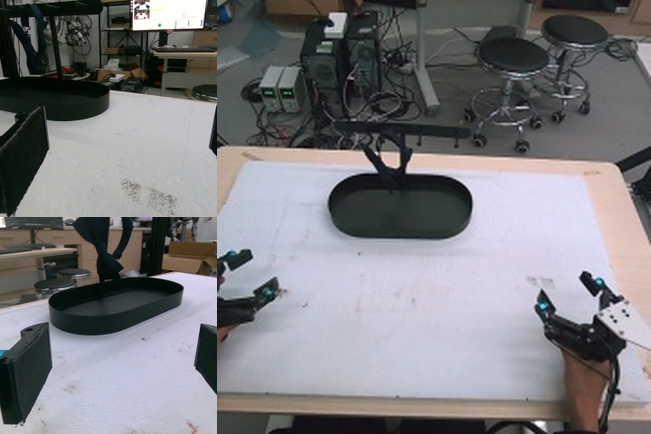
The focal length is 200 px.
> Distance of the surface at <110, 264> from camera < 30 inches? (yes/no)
Yes.
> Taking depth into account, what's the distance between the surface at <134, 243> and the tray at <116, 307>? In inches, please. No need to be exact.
~134 inches
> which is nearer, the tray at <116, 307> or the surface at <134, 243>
Should be the tray at <116, 307>.
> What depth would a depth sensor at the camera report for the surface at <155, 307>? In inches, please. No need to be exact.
13 inches from the camera.
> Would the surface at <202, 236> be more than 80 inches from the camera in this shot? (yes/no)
Yes.
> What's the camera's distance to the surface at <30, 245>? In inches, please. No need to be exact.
About 70 inches from the camera.
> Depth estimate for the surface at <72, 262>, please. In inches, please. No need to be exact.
Around 107 inches.
